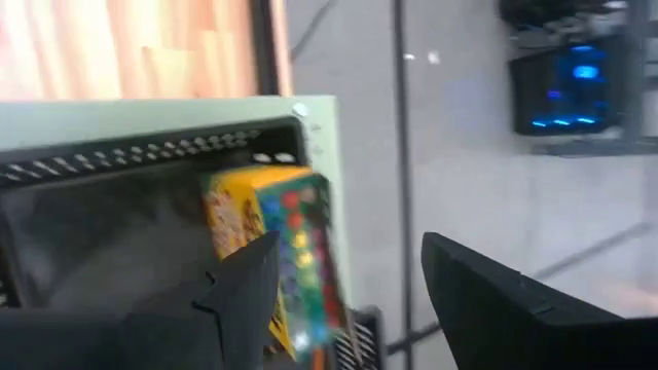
Input: gripper axis vs the yellow crayon box at (296, 236): inside 0.5 inches? (Y/N)
Output: N.
Input: How far to go forward till I'm level with the yellow crayon box at (296, 236)? Measure in inches. Just the number.
Output: 0.8
